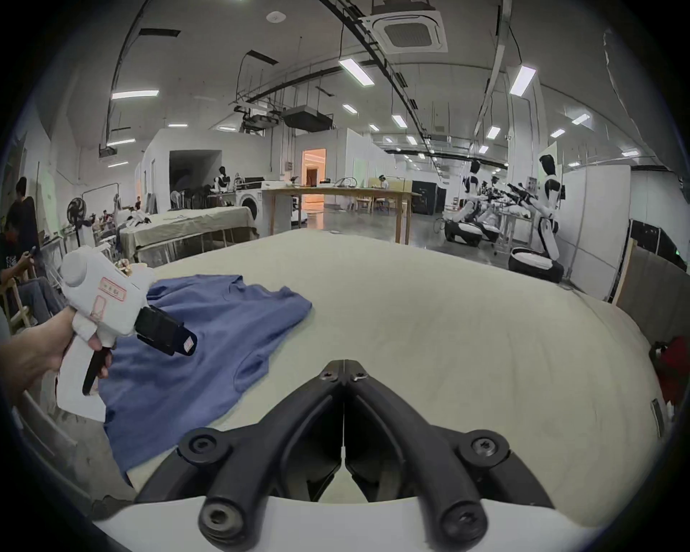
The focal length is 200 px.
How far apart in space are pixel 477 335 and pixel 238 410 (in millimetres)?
542

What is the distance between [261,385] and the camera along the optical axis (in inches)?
11.74

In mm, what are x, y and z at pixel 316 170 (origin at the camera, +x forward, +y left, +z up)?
(7392, 1151, 4197)

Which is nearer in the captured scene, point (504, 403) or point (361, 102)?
point (504, 403)

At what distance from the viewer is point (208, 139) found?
4.868m

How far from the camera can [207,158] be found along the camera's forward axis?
5.441 meters

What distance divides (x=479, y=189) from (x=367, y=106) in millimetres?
6534

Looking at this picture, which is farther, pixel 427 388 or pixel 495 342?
pixel 495 342

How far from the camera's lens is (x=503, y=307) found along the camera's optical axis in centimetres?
56.0

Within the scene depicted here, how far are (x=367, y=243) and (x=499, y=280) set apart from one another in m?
0.764

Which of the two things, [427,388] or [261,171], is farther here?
[261,171]

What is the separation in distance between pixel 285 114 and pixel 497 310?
7527 millimetres

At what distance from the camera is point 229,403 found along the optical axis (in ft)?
0.818

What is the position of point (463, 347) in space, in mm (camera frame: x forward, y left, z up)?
(398, -271, -163)

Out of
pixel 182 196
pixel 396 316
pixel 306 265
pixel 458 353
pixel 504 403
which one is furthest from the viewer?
pixel 182 196

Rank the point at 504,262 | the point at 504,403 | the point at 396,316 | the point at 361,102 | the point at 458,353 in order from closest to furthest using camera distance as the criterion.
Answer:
the point at 504,403 < the point at 458,353 < the point at 396,316 < the point at 504,262 < the point at 361,102

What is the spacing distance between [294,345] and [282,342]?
29 millimetres

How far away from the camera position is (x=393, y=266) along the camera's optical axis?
86.9 centimetres

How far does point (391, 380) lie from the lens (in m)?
0.326

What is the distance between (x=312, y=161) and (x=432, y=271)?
813.5cm

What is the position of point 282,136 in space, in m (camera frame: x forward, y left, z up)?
(6.514, 2.439, 5.416)

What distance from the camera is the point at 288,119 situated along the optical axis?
17.612 feet

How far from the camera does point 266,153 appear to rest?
6.804 metres
